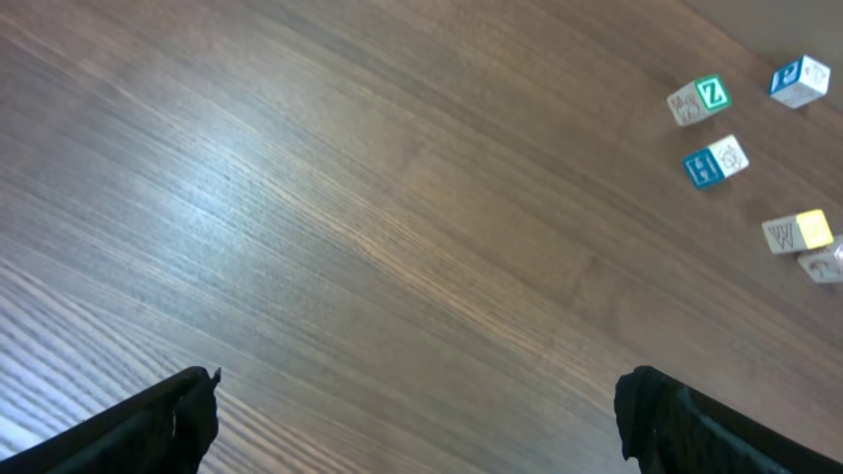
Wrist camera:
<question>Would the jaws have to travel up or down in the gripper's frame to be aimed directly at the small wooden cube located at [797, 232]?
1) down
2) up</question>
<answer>1)</answer>
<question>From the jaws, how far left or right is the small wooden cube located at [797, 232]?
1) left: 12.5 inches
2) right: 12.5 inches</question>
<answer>2)</answer>
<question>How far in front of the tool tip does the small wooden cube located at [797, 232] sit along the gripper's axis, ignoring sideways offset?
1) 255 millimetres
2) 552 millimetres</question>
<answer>1)</answer>
